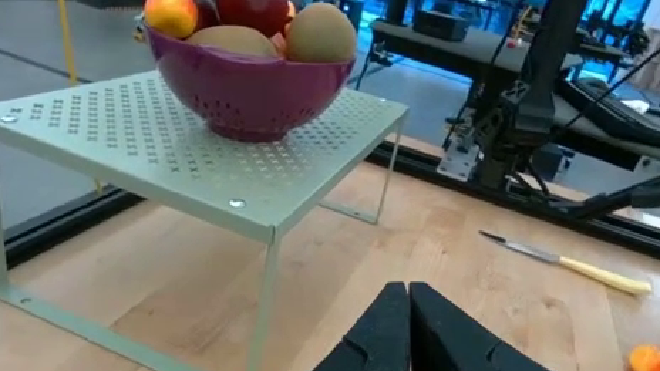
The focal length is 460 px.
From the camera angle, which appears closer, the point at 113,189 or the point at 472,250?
the point at 113,189

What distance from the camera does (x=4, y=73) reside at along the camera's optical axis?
3162 millimetres

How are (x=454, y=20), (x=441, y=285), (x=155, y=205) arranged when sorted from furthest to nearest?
(x=454, y=20) → (x=155, y=205) → (x=441, y=285)

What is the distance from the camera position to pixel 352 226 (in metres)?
0.561

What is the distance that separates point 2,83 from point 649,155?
3447 millimetres

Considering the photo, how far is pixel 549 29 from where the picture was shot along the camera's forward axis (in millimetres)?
606

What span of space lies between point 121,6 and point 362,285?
230.54 inches

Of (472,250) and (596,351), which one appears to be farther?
(472,250)

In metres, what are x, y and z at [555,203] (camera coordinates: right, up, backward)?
(0.346, -0.028, -0.683)

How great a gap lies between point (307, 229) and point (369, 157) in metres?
0.248

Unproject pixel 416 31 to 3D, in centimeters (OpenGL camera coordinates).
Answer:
(22.0, 38.7, -118.1)

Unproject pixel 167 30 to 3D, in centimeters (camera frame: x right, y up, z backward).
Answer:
(-10.2, 9.7, -30.4)

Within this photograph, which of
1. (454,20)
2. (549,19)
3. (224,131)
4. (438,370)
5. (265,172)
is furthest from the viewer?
(454,20)

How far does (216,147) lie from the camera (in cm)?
33.2

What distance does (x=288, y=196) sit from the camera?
0.284 metres

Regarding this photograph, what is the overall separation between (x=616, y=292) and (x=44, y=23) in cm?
478.5

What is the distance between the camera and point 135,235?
0.475 m

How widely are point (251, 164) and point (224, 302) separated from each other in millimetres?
154

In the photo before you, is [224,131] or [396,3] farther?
[396,3]

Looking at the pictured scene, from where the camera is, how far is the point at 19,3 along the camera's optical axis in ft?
14.944

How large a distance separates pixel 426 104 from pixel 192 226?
3.170 m

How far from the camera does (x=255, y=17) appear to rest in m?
0.316

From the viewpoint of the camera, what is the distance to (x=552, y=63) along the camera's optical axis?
61.9 centimetres
